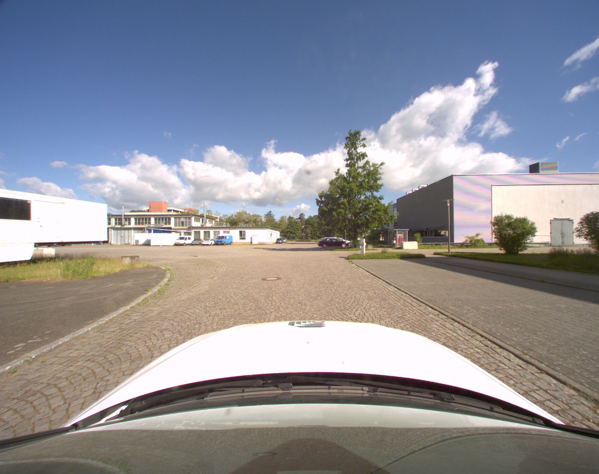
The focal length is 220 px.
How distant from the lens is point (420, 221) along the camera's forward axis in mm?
34809

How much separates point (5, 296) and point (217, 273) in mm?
5920

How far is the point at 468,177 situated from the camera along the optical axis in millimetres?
26730

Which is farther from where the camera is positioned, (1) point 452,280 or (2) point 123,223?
(2) point 123,223

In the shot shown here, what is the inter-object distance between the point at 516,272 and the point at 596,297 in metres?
3.67

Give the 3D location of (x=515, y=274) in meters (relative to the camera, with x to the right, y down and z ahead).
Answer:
(7.71, 1.39, 8.18)

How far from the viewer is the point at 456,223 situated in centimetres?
2671

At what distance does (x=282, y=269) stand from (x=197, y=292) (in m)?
4.90

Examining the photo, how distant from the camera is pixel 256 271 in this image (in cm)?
1070

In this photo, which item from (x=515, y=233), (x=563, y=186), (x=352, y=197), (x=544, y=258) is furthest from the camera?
(x=563, y=186)

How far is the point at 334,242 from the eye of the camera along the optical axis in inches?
1321

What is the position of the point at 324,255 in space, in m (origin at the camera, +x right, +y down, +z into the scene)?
(1.87, 1.71, 20.12)

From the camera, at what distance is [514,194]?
26.6 meters

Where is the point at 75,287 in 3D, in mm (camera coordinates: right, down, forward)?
(-7135, 1611, 7017)

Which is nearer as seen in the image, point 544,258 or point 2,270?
point 2,270

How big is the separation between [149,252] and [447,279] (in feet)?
100

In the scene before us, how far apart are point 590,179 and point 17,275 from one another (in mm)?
48737

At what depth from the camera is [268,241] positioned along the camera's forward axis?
173ft

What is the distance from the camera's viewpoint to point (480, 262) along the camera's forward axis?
1185cm

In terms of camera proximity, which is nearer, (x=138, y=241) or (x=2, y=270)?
(x=2, y=270)

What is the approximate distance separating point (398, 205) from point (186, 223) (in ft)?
160

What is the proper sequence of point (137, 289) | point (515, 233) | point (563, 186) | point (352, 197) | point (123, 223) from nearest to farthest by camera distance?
point (137, 289), point (515, 233), point (352, 197), point (563, 186), point (123, 223)

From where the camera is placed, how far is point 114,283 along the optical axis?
7.67 meters
